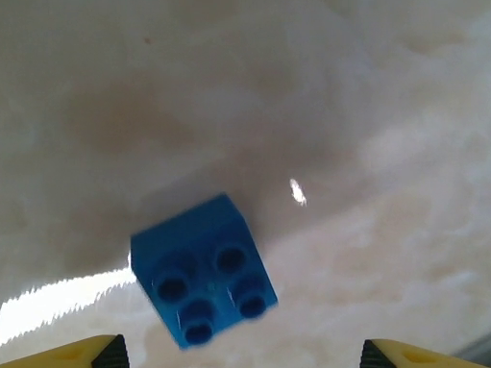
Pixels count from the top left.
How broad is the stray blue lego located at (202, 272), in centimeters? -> 3.0 cm
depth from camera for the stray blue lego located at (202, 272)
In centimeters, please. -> 9.8 cm
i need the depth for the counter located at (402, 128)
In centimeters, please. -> 12.2 cm
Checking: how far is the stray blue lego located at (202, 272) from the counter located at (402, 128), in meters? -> 0.079 m
